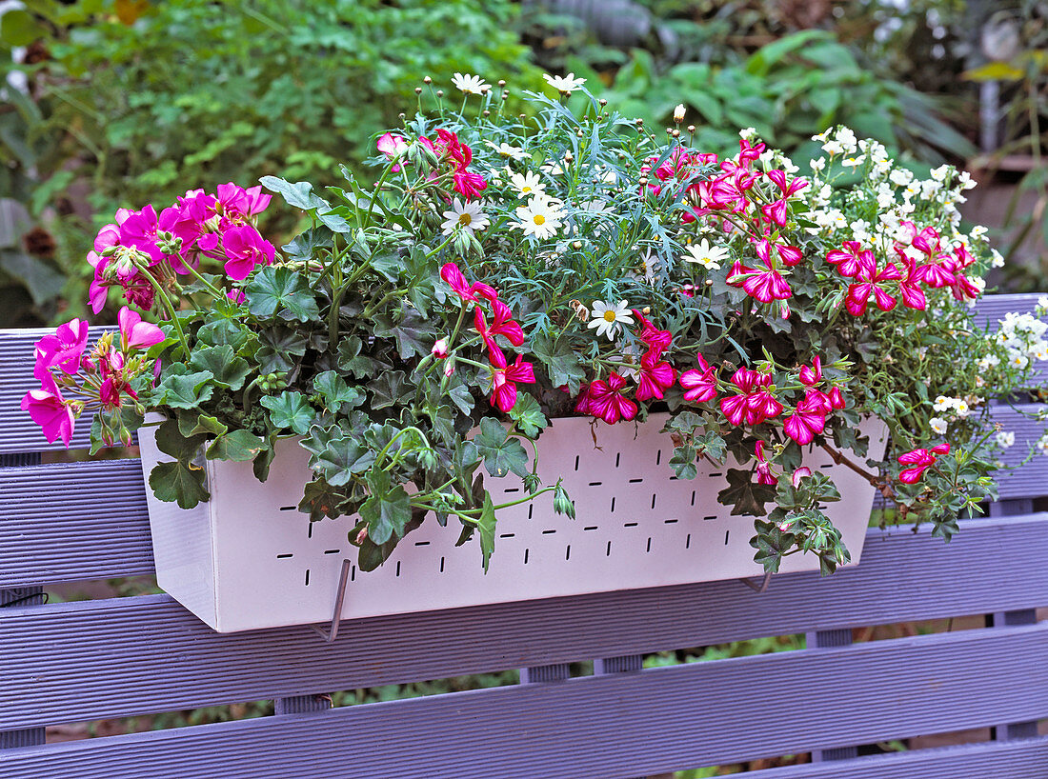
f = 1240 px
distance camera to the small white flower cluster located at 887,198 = 110.2 cm
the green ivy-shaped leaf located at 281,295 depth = 93.0 cm
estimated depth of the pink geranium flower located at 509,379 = 93.4 cm
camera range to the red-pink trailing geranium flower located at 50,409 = 88.4 cm
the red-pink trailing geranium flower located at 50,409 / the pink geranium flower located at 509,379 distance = 33.0 cm
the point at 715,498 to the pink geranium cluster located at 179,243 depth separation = 17.0 cm
